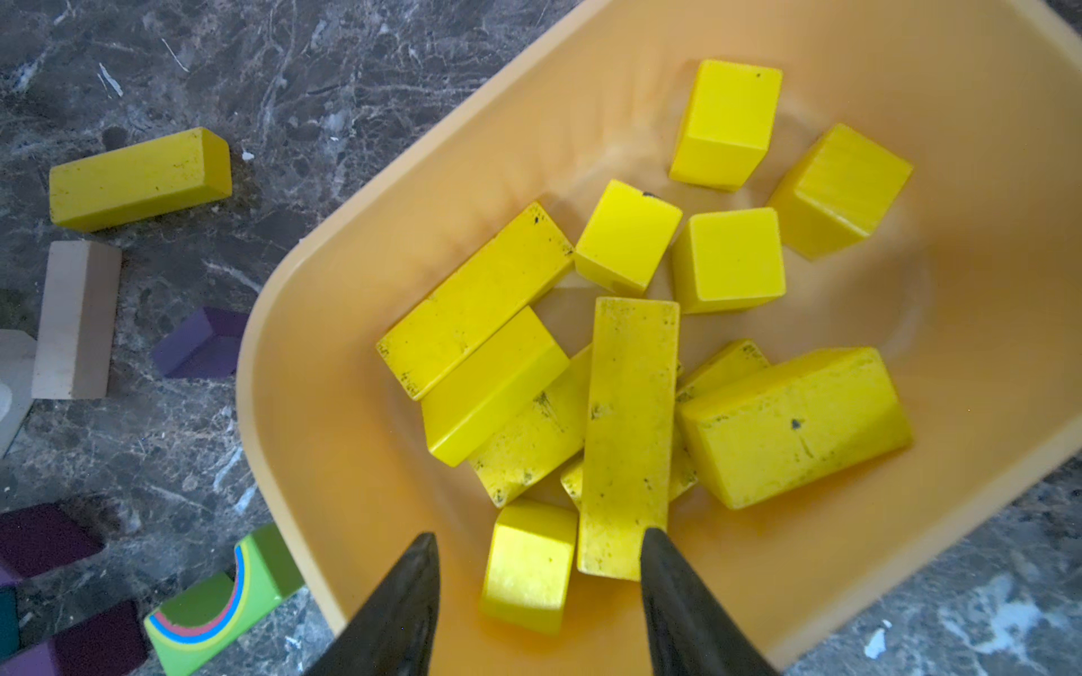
Prompt: Can you estimate how wide the long yellow bar at pixel column 637, row 327 actually is? Give it in mm. A rough figure will do. Use a full sentence.
Response: The long yellow bar at pixel column 637, row 327 has a width of 29 mm.

Prompt: Give the depth of the long yellow bar at pixel column 637, row 327 relative to the camera. Give it in mm. A rough figure will do. Use a full sentence.
Response: The z-distance from the camera to the long yellow bar at pixel column 637, row 327 is 135 mm.

